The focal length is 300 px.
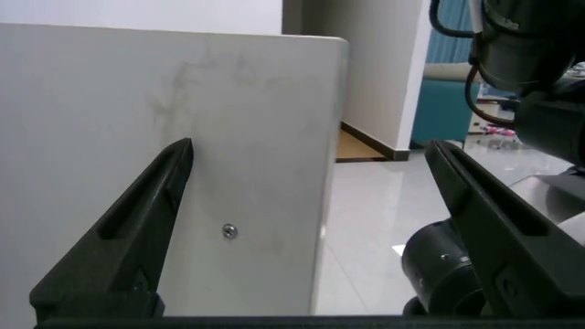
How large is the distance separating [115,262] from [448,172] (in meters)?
0.110

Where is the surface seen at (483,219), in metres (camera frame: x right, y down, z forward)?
(0.059, 0.016, 0.091)

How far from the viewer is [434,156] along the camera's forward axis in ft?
0.397

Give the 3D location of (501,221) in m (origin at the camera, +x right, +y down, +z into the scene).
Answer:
(0.059, 0.015, 0.083)

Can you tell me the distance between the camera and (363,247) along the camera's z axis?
3.997 feet

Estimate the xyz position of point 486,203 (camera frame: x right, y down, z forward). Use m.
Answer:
(0.059, 0.011, 0.089)

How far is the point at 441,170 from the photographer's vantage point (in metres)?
0.115

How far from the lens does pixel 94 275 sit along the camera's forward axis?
6.8cm

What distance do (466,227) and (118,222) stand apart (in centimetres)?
11.0

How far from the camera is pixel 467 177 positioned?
3.97 inches

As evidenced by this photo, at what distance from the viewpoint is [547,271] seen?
0.225 feet

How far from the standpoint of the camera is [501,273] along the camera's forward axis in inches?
3.27

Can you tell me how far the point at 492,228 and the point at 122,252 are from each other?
0.101m

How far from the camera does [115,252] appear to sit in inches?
2.90

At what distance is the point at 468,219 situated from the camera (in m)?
0.100
